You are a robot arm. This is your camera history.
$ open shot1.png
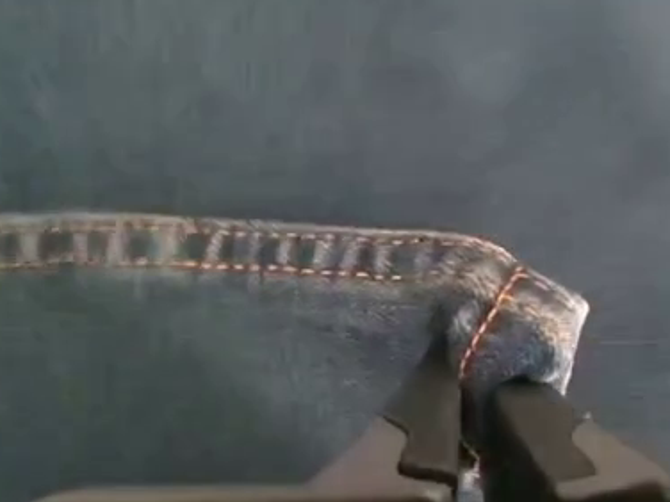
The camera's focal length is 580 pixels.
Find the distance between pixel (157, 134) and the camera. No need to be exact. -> 133mm
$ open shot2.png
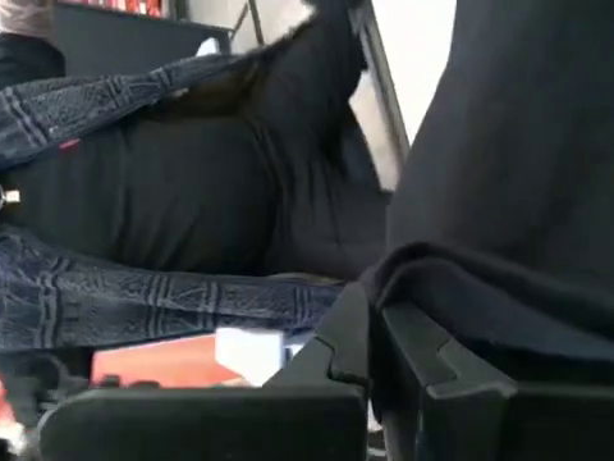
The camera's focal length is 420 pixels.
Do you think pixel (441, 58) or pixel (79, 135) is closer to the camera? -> pixel (441, 58)
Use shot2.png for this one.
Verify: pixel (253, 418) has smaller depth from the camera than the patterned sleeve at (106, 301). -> yes
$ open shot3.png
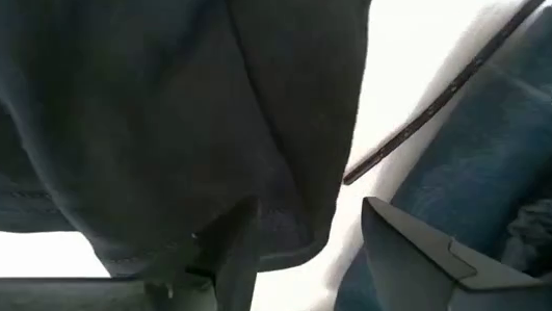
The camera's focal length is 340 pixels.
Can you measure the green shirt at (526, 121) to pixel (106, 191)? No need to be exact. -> 171mm
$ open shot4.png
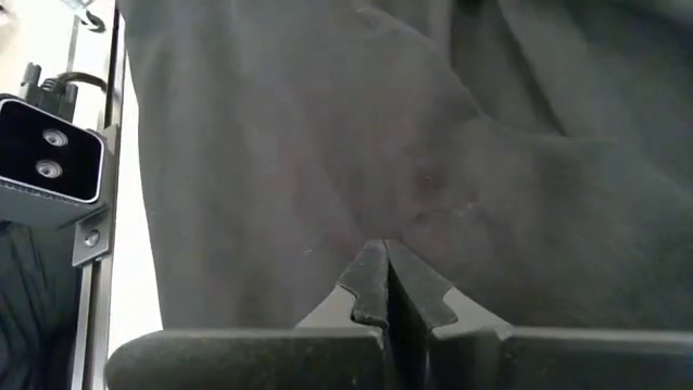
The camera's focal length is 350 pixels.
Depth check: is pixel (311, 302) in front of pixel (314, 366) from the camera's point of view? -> no
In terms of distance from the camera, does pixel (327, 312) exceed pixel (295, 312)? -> no
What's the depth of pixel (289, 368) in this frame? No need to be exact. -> 34mm
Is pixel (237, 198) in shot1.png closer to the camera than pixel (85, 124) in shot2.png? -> yes
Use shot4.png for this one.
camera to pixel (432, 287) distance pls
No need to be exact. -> 73mm
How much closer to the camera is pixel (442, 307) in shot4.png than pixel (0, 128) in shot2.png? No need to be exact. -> 664mm
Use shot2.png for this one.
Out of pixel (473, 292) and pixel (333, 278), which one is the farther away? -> pixel (333, 278)
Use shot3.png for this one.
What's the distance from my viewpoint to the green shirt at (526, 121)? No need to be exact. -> 137mm
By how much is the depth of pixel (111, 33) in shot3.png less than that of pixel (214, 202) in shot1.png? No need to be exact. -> 24mm
